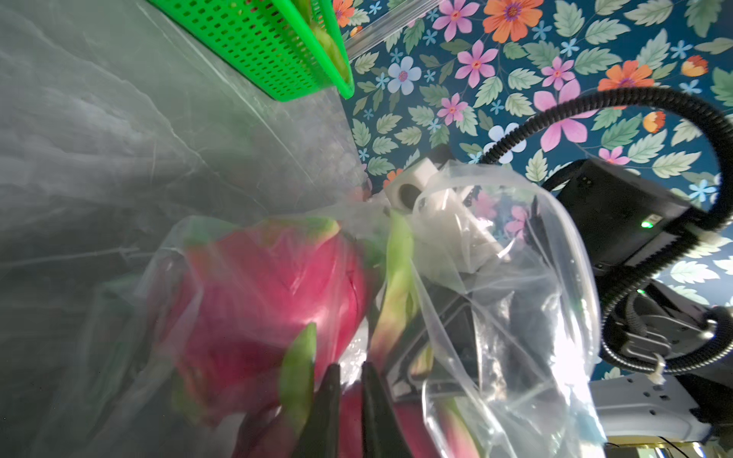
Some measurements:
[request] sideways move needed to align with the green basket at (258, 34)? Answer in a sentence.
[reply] Seen from the wrist camera, the green basket at (258, 34) is offset from the fingertips by 88 millimeters left.
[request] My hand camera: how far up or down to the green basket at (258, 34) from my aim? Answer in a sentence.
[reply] Relative to where the jaws point in the wrist view, the green basket at (258, 34) is 133 millimeters up.
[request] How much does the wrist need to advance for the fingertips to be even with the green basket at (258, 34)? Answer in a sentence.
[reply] In the gripper's forward direction, the gap from the tips to the green basket at (258, 34) measures 222 millimeters.
